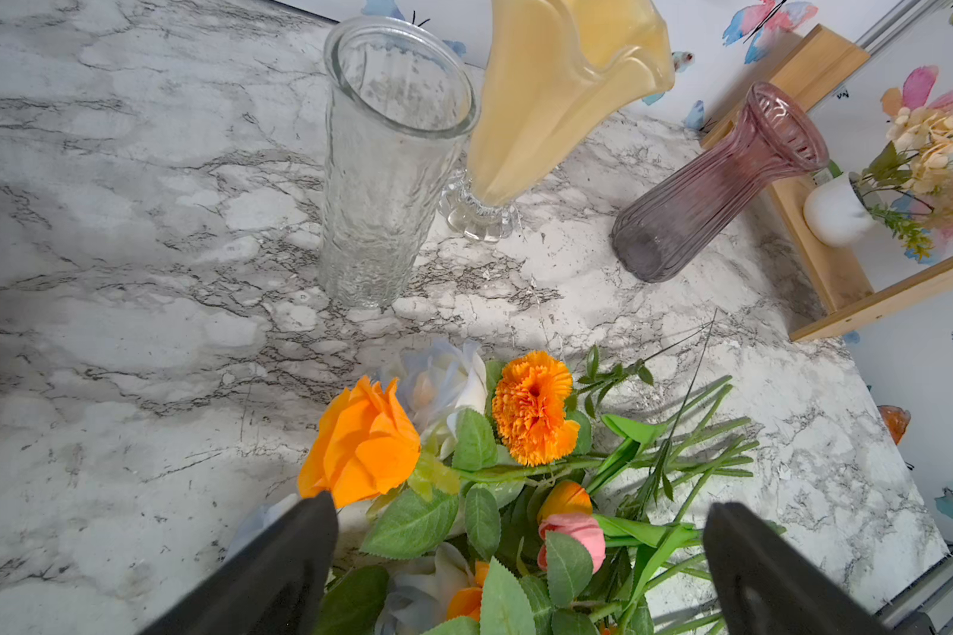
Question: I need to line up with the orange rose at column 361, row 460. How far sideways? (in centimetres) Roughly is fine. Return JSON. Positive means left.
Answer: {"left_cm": 8}

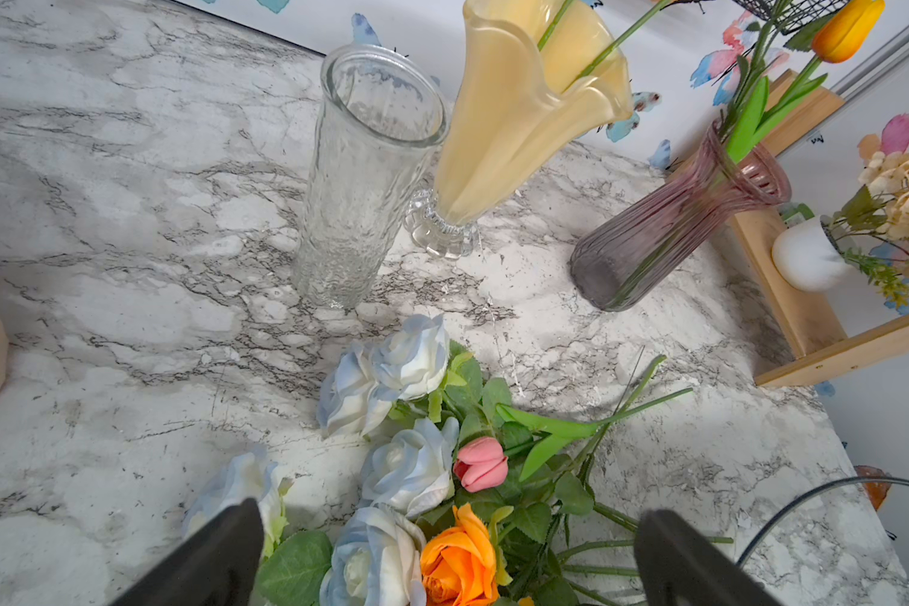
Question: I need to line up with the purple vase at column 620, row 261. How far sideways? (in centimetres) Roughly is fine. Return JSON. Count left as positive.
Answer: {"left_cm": -19}

